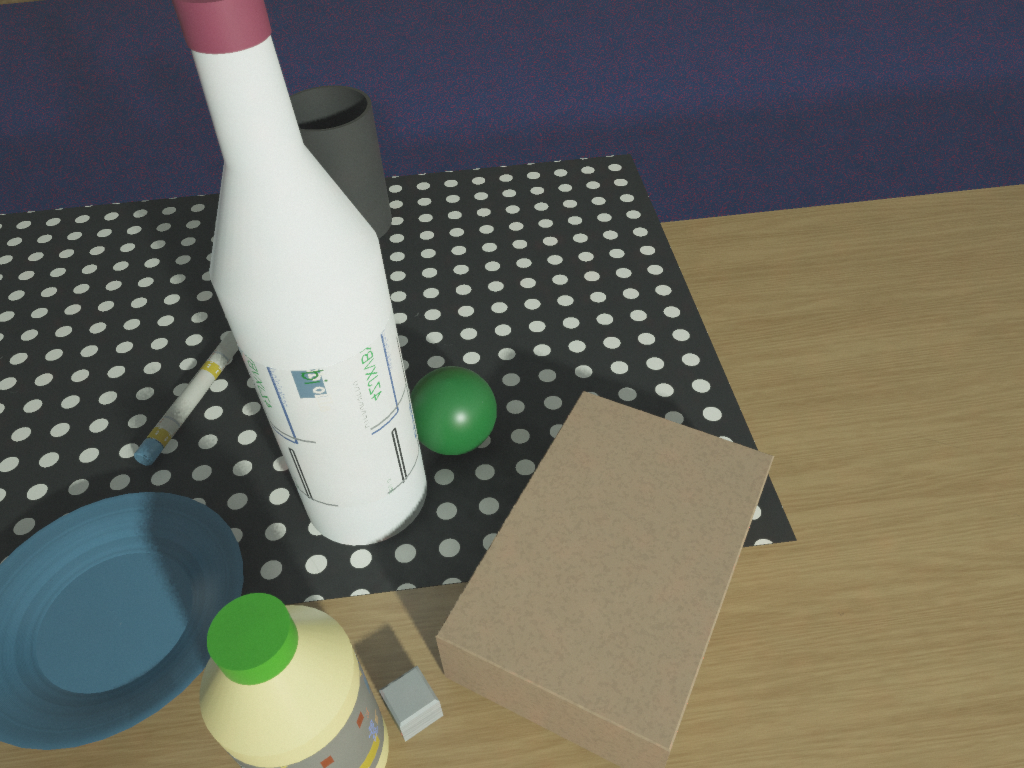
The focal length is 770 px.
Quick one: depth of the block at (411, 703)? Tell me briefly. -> 37.2 centimetres from the camera.
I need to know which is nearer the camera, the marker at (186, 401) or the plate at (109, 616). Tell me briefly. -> The plate.
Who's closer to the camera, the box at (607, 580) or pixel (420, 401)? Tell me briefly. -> The box at (607, 580) is the nearer one.
